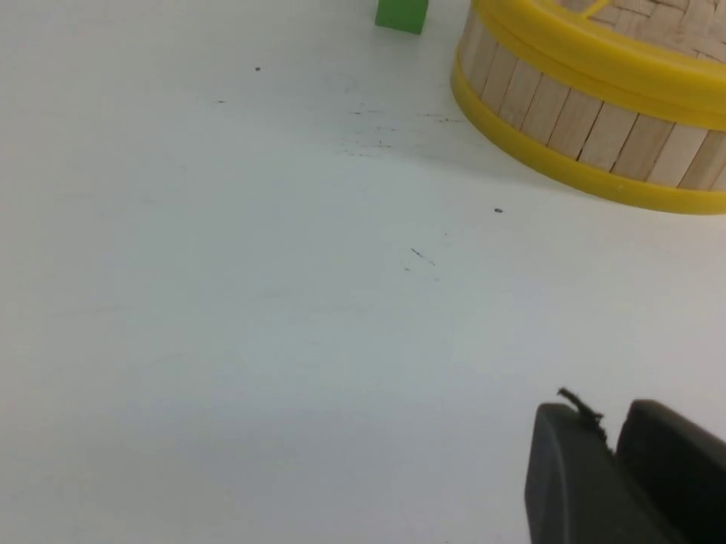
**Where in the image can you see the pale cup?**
Not in view.

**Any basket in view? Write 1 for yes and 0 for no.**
1

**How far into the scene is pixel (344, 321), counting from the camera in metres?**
0.282 m.

